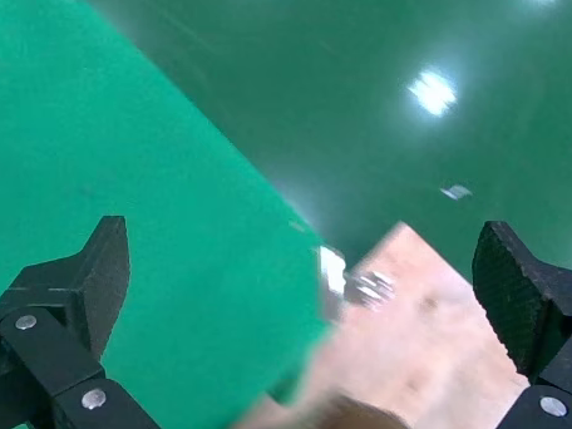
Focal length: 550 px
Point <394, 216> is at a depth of 0.58 metres.
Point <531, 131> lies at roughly 0.65 metres from the camera.
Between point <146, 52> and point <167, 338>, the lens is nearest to point <167, 338>.
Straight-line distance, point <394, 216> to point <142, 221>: 0.26 metres.
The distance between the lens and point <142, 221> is 0.53 metres.
